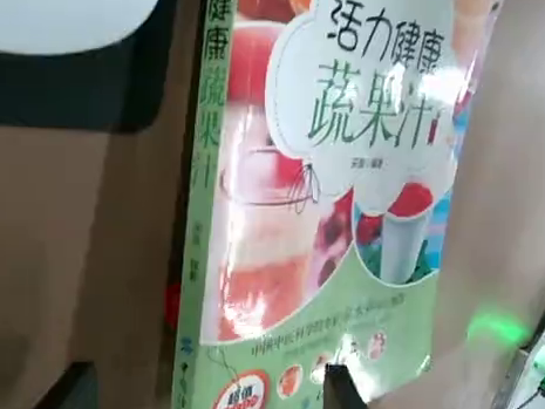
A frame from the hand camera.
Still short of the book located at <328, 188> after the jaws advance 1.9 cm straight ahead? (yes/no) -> Yes
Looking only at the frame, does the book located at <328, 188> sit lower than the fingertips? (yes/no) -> No
